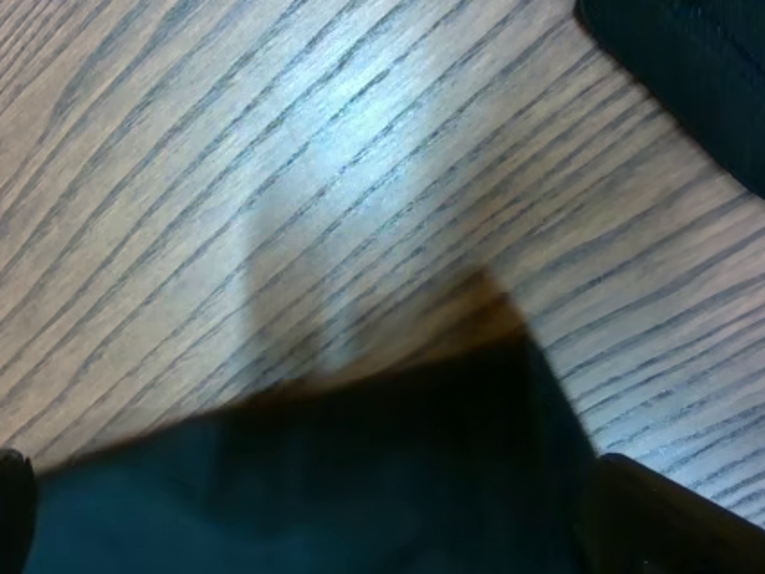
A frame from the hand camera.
gripper lateral delta to the black garment @ <390, 486>: right: 2.4 cm
the black garment @ <390, 486> height off gripper centerline, wrist view: down: 5.9 cm
fingertips to the black garment @ <390, 486> along approach axis: 5.8 cm
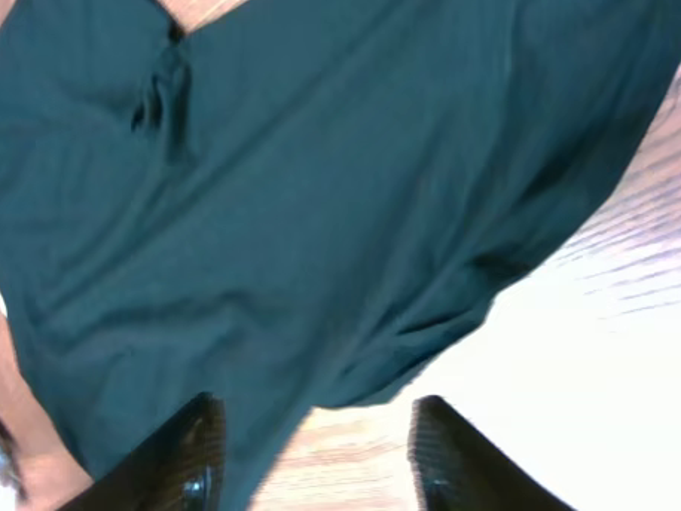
gripper lateral delta to the black garment @ <280, 184>: left: 2.7 cm
fingertips to the black garment @ <280, 184> along approach axis: 24.6 cm
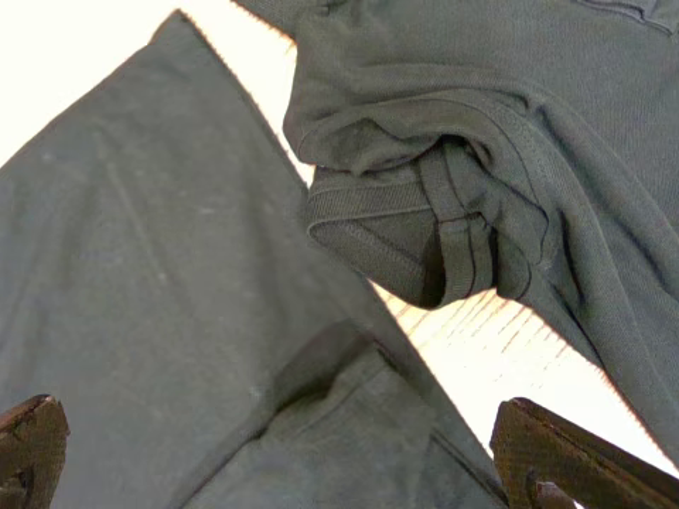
gripper lateral delta to the black garment @ <120, 284>: left: 9.0 cm
fingertips to the black garment @ <120, 284> along approach axis: 15.5 cm
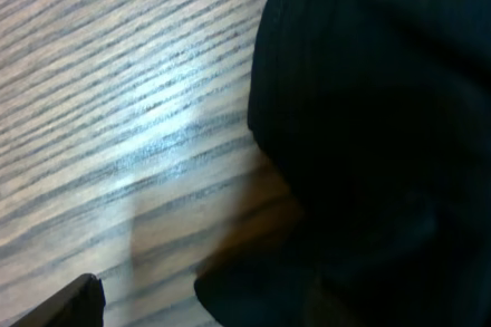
gripper lateral delta to the black garment @ <405, 106>: right: 5.7 cm
fingertips to the black garment @ <405, 106> along approach axis: 2.8 cm
